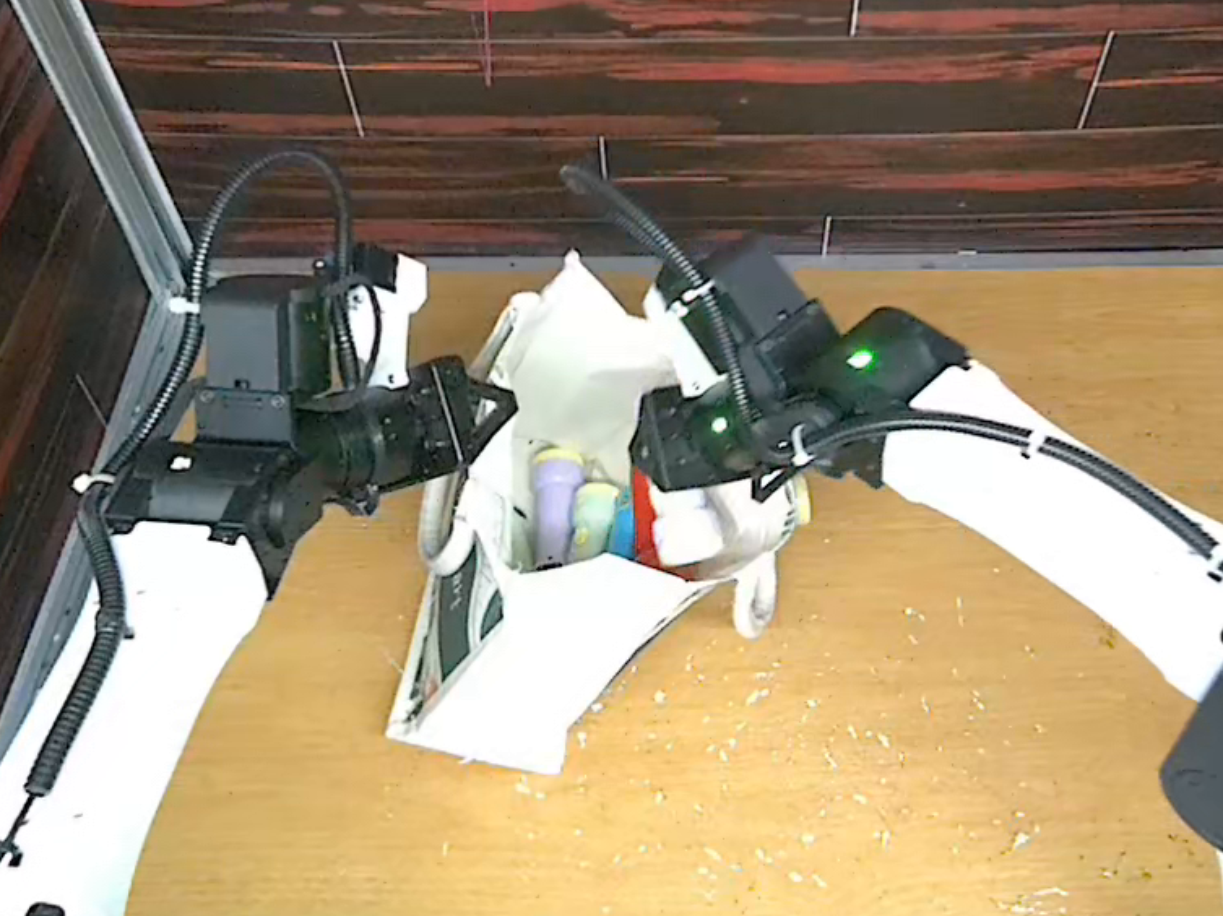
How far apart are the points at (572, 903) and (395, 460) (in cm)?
37.3
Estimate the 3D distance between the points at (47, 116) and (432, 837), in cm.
69.8
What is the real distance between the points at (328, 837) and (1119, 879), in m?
0.570
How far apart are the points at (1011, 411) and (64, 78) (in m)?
0.887
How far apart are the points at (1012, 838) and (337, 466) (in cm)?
55.4
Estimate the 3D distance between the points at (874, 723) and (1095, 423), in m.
0.368
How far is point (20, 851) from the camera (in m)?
0.424
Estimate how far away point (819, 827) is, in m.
0.864
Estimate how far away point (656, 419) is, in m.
0.732
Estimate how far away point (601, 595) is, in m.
0.734
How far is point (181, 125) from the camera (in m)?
1.130
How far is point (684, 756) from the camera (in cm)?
90.2
